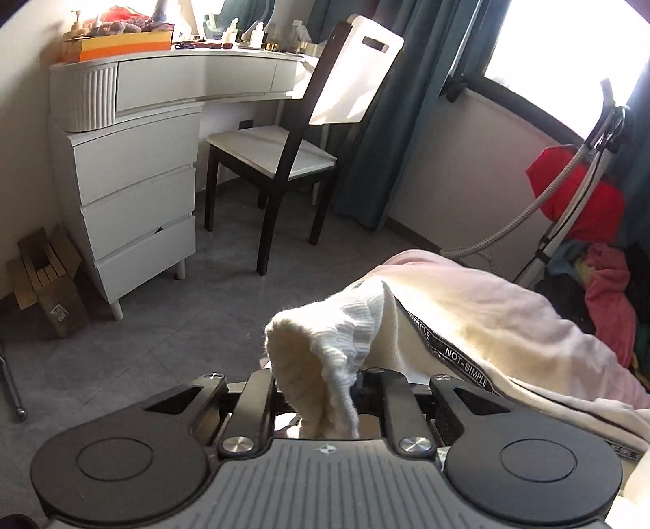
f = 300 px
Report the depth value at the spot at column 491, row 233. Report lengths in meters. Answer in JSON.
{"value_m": 1.278}
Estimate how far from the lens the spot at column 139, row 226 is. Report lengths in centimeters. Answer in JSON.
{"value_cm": 68.6}
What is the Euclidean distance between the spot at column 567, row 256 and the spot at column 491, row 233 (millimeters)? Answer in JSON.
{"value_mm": 421}
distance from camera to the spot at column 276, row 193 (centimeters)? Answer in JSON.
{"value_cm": 89.0}
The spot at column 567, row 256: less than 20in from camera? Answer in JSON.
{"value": false}
